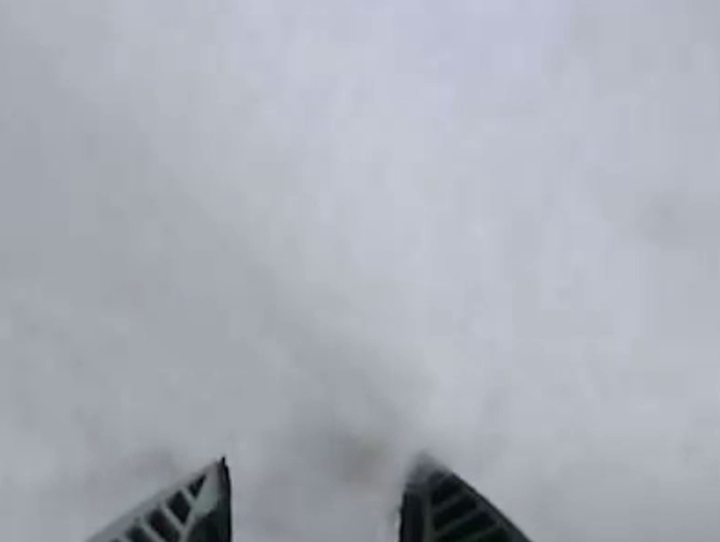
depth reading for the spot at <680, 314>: 126 mm
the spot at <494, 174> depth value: 118 mm
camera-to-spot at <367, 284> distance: 118 mm
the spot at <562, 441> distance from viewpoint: 126 mm
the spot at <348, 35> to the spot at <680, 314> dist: 61 mm
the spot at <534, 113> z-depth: 117 mm
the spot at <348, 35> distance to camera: 112 mm
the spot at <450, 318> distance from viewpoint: 121 mm
